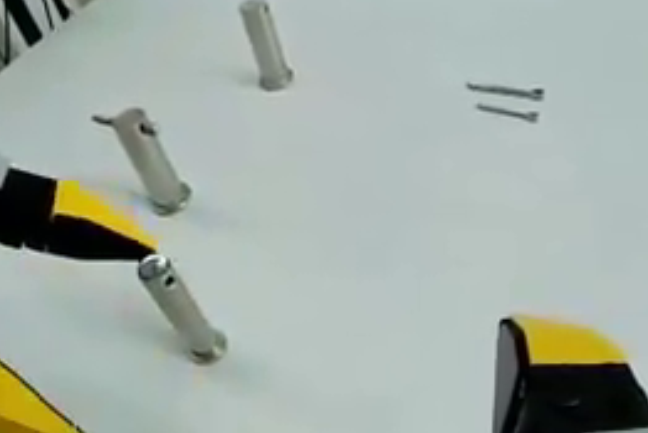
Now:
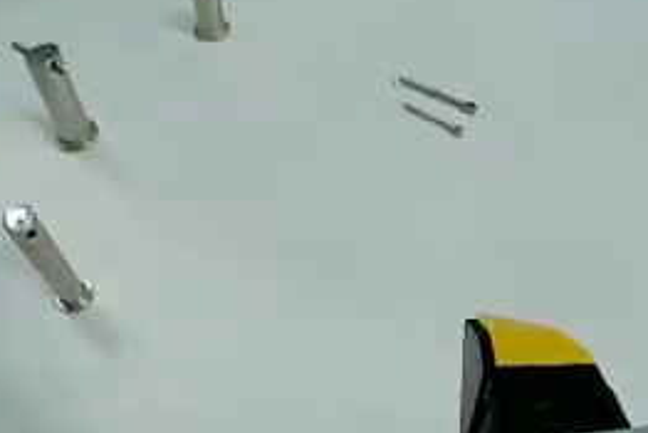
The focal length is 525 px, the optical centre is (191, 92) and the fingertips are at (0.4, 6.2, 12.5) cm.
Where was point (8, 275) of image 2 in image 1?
[136, 337]
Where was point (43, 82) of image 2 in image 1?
[133, 148]
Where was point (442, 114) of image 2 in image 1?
[515, 105]
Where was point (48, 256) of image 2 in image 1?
[181, 304]
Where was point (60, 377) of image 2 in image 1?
[202, 426]
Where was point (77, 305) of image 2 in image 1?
[212, 355]
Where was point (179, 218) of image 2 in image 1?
[294, 252]
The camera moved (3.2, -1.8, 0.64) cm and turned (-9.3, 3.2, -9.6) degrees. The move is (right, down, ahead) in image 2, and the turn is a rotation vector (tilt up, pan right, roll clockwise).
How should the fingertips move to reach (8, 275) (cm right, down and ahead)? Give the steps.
Same point in image 1: (136, 337)
Lens distortion: too large to triangulate
Depth ≈ 23.7 cm
Right of the camera ≈ -9.0 cm
Down from the camera ≈ 9.1 cm
From the fingertips = (right, down, depth) − fingertips = (-9.0, 9.1, 23.7) − (0.4, 6.2, 12.5) = (-9.4, 2.9, 11.2) cm
Between the fingers? no
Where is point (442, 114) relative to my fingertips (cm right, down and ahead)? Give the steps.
Same point in image 1: (515, 105)
Lens distortion: too large to triangulate
Depth ≈ 26.8 cm
Right of the camera ≈ 14.0 cm
Down from the camera ≈ 1.2 cm
From the fingertips = (right, down, depth) − fingertips = (14.0, 1.2, 26.8) − (0.4, 6.2, 12.5) = (13.6, -5.0, 14.3) cm
Between the fingers? no
